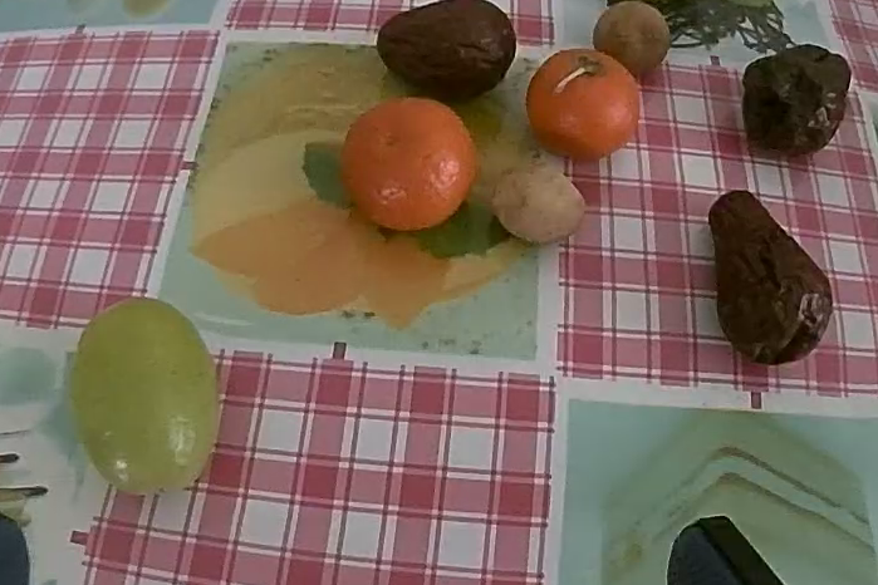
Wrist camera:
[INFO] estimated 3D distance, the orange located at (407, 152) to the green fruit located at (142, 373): 9.4 cm
